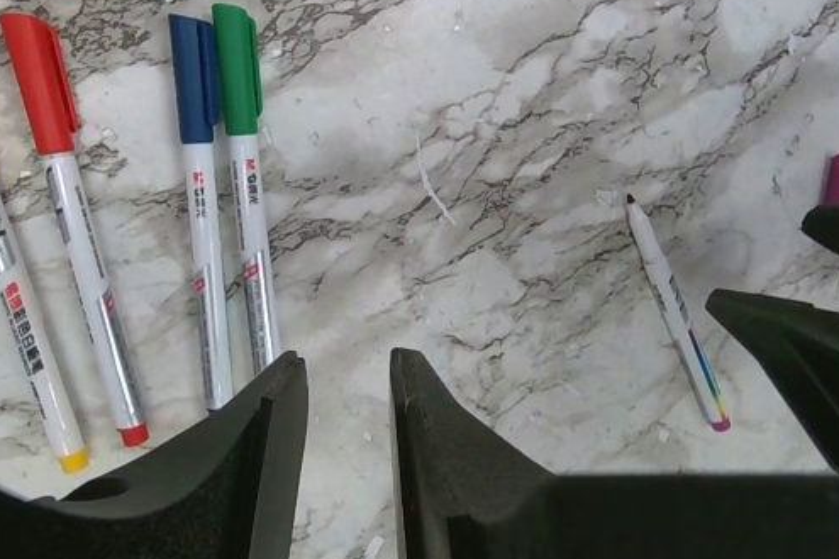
Does the blue cap at 190,34 have to shift right or left so it's in the horizontal middle of the photo?
Answer:
right
To reach the blue cap at 190,34, which way would the red cap at 31,39 need to slide across the image, right or left?
Answer:
right
Moving the red cap at 31,39 toward the green cap at 234,27: is that a move to the left or to the right in this view?
Answer:
right
With the gripper camera view in mind, would the blue cap at 190,34 be wider than 3 centimetres? Return a boolean.
Answer:
false
